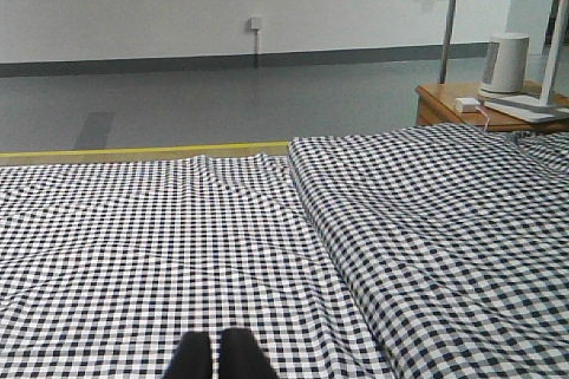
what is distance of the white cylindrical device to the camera 180 cm
